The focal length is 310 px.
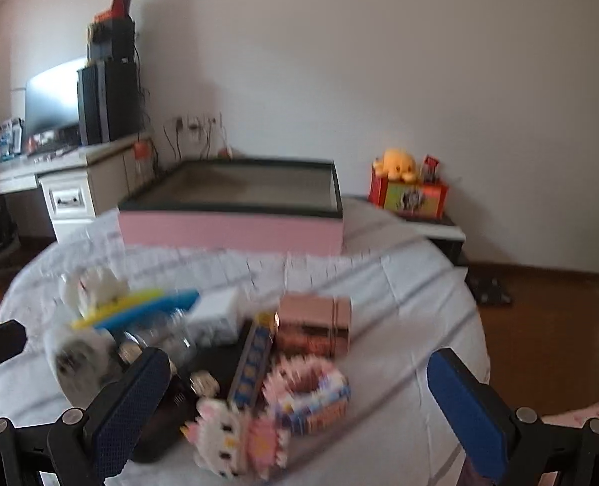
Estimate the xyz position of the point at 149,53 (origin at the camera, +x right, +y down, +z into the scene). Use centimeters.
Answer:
(-73.1, -95.4, 117.8)

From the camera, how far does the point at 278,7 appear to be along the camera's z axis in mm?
1091

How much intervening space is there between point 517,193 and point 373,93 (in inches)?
38.91

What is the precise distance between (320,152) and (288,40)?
0.56m

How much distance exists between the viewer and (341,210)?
0.33 m

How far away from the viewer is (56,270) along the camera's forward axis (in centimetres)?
29.1

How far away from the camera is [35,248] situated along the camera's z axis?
1626 millimetres

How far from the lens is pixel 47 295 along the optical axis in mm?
249

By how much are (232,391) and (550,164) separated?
197.7 cm

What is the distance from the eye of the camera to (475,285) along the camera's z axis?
1.50m

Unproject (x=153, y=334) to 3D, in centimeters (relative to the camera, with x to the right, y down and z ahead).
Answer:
(-11.4, 7.0, 21.4)

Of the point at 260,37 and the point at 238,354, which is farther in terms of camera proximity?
the point at 260,37

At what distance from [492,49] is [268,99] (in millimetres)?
1171

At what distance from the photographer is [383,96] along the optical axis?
1.27 metres

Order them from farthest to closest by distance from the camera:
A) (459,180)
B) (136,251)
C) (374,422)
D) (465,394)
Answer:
(459,180)
(136,251)
(374,422)
(465,394)

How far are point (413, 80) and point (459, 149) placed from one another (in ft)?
1.36

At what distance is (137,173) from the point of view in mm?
1181

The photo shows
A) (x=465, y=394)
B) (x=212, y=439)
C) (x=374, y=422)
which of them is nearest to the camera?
(x=465, y=394)

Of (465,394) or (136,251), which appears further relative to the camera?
(136,251)

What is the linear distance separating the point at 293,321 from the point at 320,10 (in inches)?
56.02

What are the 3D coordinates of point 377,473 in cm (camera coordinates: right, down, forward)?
(4.5, 12.9, 13.4)

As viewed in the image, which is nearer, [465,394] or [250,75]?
[465,394]

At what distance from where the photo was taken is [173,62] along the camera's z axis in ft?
3.97
